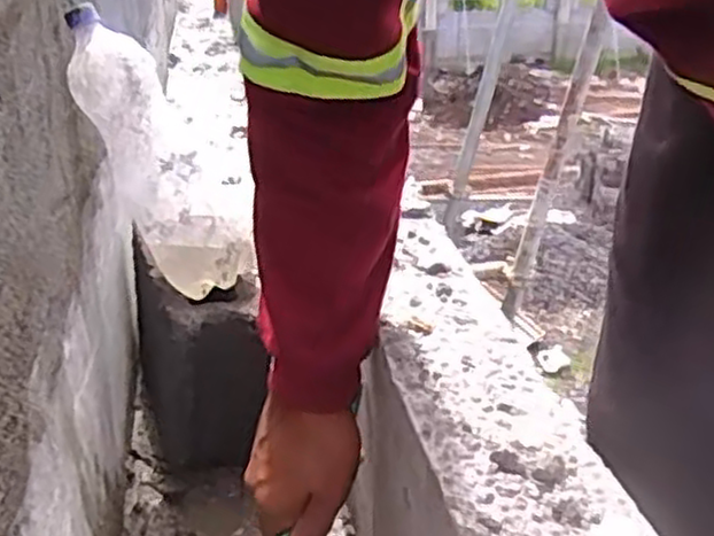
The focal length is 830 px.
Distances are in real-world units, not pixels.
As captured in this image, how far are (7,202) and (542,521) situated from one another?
1.266ft

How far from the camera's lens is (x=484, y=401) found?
495mm

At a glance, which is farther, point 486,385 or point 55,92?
point 55,92

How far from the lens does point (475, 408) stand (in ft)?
1.603

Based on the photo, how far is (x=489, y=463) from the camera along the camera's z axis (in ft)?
1.446

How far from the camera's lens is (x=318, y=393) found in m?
0.551

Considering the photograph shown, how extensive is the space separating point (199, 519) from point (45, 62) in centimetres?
47.4

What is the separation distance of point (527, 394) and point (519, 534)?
121mm

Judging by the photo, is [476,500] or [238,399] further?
[238,399]

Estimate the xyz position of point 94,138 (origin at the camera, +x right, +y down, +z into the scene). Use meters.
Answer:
(-0.293, -0.145, 0.905)

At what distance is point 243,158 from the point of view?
1970 mm

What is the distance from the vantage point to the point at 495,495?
41.7 cm

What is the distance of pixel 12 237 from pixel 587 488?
0.386 metres

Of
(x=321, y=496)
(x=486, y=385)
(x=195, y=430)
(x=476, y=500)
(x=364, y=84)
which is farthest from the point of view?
(x=195, y=430)

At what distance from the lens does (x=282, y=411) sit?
549 millimetres

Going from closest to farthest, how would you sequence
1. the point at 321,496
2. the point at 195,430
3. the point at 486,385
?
the point at 486,385
the point at 321,496
the point at 195,430

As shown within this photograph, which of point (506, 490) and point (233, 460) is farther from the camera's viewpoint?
point (233, 460)

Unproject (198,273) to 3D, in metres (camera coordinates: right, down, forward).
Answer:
(-0.168, 0.006, 0.864)

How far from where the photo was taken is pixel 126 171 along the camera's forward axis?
852mm

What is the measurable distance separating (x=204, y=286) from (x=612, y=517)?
0.548 m

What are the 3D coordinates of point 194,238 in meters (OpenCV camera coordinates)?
(-0.180, -0.033, 0.905)

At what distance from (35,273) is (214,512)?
1.244ft

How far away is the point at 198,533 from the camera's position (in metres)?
0.815
